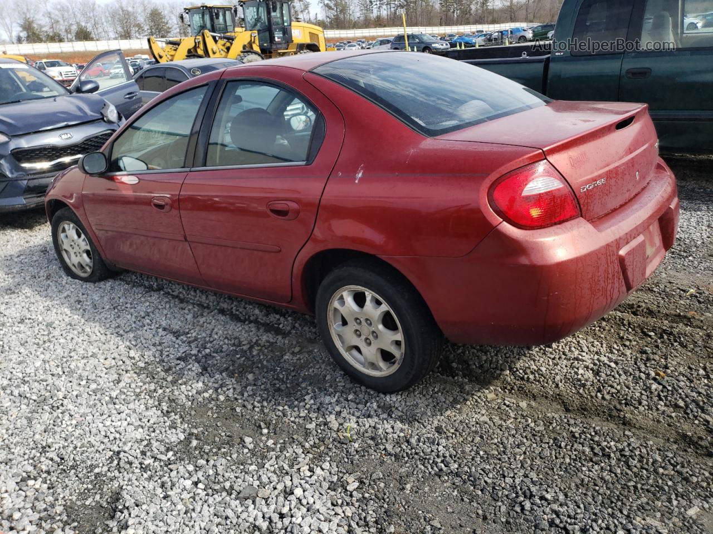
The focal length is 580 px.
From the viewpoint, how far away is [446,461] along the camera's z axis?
2.51m

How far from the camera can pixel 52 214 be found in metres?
5.08

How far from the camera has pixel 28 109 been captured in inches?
273

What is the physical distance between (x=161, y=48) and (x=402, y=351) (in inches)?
781

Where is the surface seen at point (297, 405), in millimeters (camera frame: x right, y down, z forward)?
(-305, 715, 3004)

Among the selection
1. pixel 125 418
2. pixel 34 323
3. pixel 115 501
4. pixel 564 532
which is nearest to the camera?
pixel 564 532

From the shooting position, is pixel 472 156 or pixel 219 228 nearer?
pixel 472 156

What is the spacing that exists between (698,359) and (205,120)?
302 centimetres

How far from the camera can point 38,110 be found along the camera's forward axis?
6.90 m

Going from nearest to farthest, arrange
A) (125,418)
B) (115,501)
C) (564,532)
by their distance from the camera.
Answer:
(564,532), (115,501), (125,418)

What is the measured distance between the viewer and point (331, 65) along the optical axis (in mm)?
3199

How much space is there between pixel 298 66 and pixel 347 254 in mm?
1117

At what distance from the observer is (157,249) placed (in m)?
3.98

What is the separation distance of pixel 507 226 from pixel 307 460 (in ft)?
4.41

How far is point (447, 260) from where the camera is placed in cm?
246

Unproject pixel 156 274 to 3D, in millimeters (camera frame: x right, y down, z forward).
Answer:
(-1444, 54, 4211)

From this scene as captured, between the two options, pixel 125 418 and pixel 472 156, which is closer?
pixel 472 156

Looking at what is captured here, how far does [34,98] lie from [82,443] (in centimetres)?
618

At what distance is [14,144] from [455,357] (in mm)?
5634

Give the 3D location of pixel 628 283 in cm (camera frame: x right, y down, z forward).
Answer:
(119, 7, 255)

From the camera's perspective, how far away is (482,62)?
6.59 metres

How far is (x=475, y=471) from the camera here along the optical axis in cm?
243

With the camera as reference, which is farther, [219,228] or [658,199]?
[219,228]
